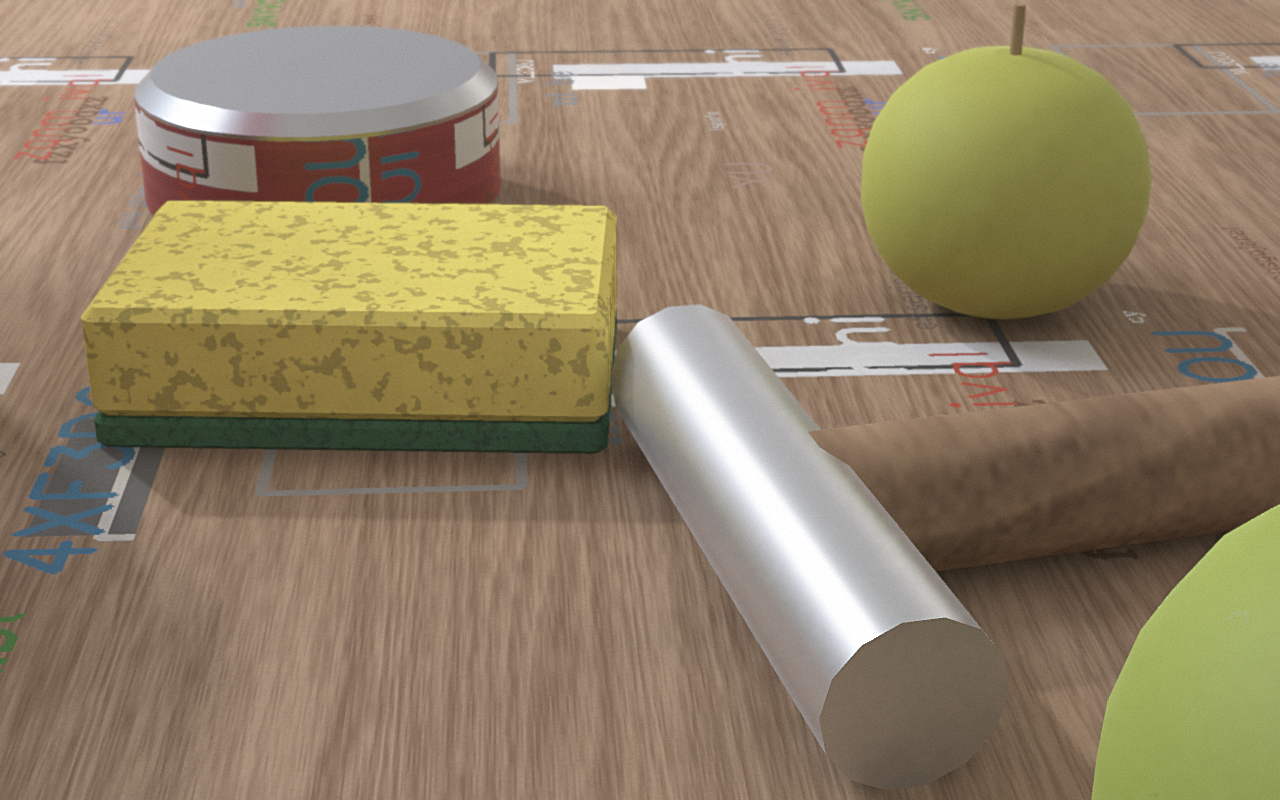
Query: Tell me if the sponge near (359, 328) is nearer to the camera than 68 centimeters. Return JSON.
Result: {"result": true}
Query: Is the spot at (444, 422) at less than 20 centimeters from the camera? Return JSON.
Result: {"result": false}
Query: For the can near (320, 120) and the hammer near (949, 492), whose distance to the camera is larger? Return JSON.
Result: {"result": "can"}
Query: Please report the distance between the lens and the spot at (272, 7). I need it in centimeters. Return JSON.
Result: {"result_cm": 65.1}
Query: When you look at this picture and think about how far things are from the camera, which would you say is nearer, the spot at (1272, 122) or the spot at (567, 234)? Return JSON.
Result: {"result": "spot at (567, 234)"}
